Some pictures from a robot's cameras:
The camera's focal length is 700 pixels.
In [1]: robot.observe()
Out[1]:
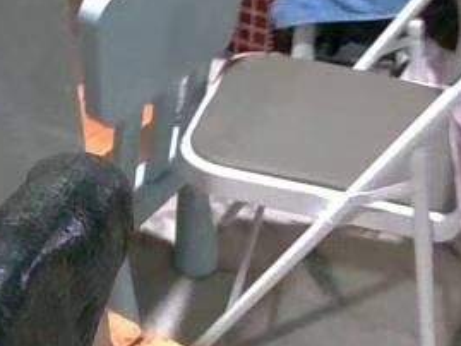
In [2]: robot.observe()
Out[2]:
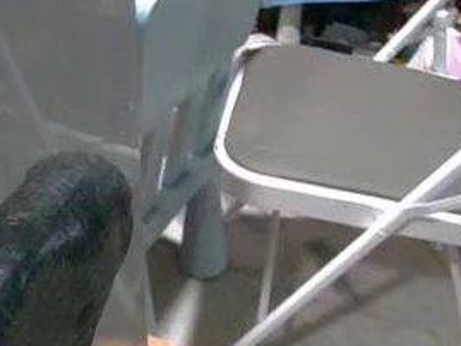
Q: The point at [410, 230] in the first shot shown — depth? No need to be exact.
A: 809 millimetres or so.
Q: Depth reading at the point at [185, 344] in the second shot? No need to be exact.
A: Maybe 1021 millimetres.
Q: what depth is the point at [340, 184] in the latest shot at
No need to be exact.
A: About 773 millimetres.
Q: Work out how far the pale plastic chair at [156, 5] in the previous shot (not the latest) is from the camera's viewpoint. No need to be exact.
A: I'd estimate 801 millimetres.
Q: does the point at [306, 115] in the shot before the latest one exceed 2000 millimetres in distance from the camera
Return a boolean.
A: False
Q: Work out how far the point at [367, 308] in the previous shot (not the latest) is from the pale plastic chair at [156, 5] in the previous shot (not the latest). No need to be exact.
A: About 618 millimetres.
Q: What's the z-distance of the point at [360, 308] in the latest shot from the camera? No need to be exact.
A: Estimated at 1089 millimetres.
